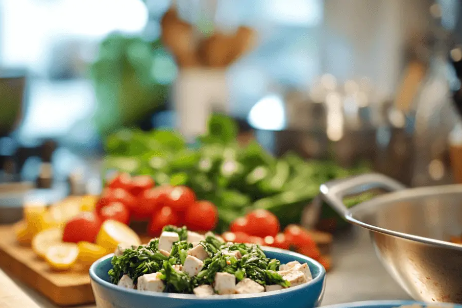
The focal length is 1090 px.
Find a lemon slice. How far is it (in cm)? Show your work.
Pixel: (116, 235)
Edge pixels: (97, 235), (139, 237)
Span in the image = √((139 − 97)² + (237 − 235)²) = 42 px
Physical span ≈ 3.8 cm
Distance = focal length × physical span ÷ span in the image = 1090 × 3.8 ÷ 42 = 98.6 cm
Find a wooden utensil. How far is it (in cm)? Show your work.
Pixel: (178, 39)
Edge pixels: (166, 11), (192, 67)
Span in the image = √((192 − 166)² + (67 − 11)²) = 62 px
Physical span ≈ 8.9 cm
Distance = focal length × physical span ÷ span in the image = 1090 × 8.9 ÷ 62 = 156.5 cm
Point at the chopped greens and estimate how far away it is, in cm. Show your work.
Pixel: (198, 268)
Edge pixels: (112, 263), (306, 268)
Span in the image = √((306 − 112)² + (268 − 263)²) = 194 px
Physical span ≈ 14.3 cm
Distance = focal length × physical span ÷ span in the image = 1090 × 14.3 ÷ 194 = 80.3 cm
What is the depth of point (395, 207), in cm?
90.9
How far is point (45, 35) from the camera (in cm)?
180.6
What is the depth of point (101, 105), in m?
1.67
